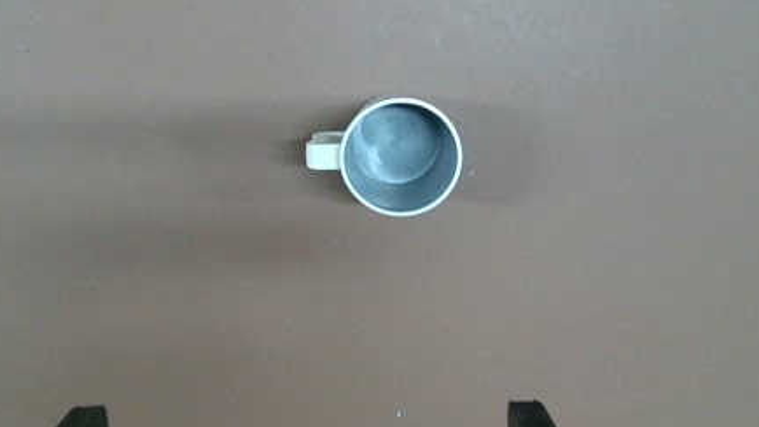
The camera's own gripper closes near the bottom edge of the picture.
Question: Where is the cup at (396, 156) relative to my fingertips, in my own frame?
Answer: The end effector reaches the cup at (396, 156) with its fingertips after moving 0.047 metres to the right, 0.023 metres up and 0.394 metres forward.

